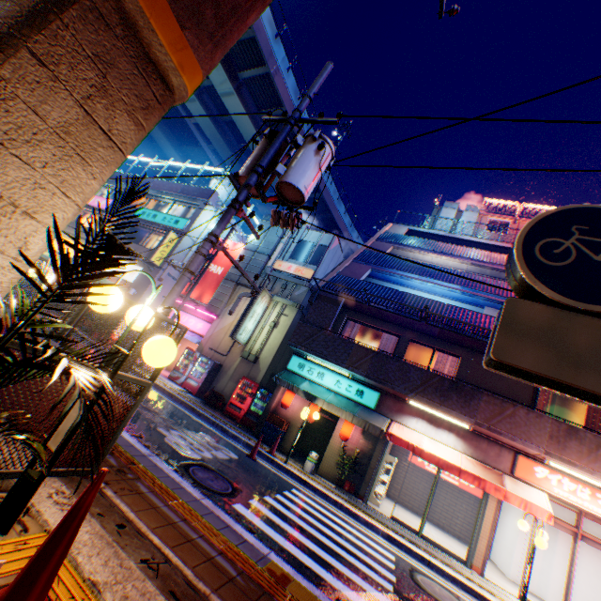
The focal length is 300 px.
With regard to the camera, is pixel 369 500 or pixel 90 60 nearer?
pixel 90 60

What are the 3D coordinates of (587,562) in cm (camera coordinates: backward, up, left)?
(-1110, -966, -1060)

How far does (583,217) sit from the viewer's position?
1.35m

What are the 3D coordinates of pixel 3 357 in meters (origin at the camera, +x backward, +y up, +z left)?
(-1.57, -0.30, 1.55)

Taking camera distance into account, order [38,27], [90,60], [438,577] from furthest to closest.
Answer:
[438,577] → [90,60] → [38,27]

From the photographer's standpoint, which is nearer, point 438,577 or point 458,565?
point 438,577

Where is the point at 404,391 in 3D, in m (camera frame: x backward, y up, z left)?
(-11.49, -3.47, -3.97)

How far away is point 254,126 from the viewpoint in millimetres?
29531

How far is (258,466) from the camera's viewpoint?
9.76 metres

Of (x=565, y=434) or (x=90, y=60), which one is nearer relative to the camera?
(x=90, y=60)

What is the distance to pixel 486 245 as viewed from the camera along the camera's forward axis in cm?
1992

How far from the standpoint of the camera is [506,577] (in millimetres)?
11578

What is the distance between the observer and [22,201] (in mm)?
2842

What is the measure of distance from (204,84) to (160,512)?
35.4 meters

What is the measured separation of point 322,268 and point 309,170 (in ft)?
40.3

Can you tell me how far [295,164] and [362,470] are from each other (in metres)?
11.7

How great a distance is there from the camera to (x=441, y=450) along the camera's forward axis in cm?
1100

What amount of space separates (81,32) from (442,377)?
41.0 ft

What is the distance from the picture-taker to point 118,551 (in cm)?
263

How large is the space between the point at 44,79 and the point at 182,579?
4.88 metres

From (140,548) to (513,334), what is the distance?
3759 millimetres

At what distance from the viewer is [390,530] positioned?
946cm

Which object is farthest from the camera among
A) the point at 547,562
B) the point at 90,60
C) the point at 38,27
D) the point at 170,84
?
the point at 547,562
